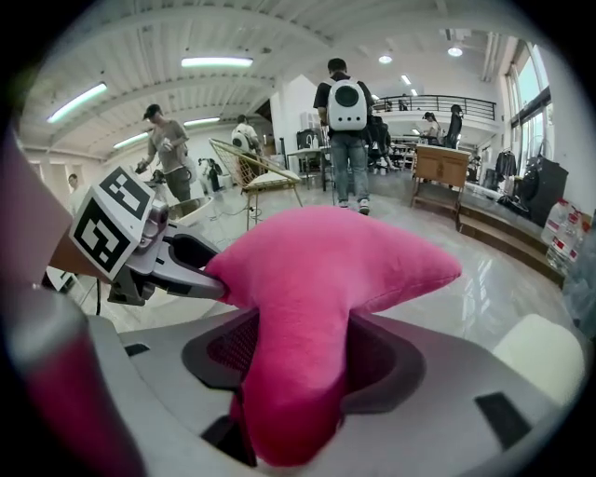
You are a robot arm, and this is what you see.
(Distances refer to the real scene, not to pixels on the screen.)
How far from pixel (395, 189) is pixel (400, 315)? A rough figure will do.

7ft

